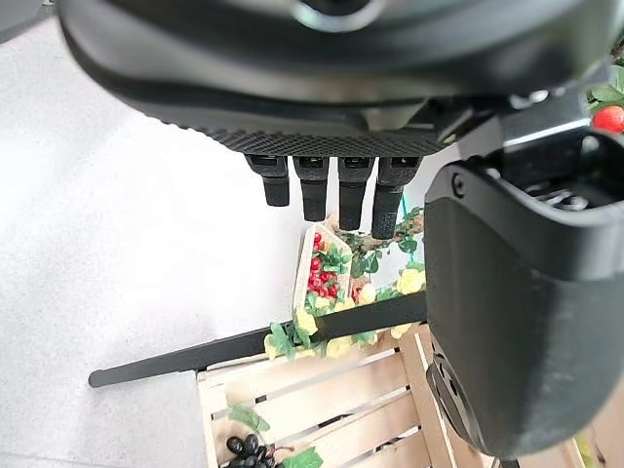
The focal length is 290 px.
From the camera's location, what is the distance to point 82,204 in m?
0.671

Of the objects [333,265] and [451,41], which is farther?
[333,265]

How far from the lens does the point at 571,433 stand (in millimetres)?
69

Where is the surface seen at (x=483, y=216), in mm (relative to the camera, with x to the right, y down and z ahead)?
(33, -6, 62)

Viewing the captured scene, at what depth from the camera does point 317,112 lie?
58mm

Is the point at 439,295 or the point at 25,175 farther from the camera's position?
the point at 25,175

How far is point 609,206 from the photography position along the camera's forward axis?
5.1 centimetres

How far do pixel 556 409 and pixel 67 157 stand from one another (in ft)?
2.994

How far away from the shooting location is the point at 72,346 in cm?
57.0

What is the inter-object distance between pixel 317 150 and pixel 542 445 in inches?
3.62

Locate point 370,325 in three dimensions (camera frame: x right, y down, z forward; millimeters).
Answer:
(48, 88, 325)

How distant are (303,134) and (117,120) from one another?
0.972 meters

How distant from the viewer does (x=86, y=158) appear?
70.6 centimetres

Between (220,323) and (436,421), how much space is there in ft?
2.048

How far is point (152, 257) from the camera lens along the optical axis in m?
0.766

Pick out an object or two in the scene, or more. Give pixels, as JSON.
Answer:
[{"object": "black grapes", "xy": [250, 448]}]

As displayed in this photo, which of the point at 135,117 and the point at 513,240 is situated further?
the point at 135,117

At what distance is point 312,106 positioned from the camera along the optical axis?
5.7 cm
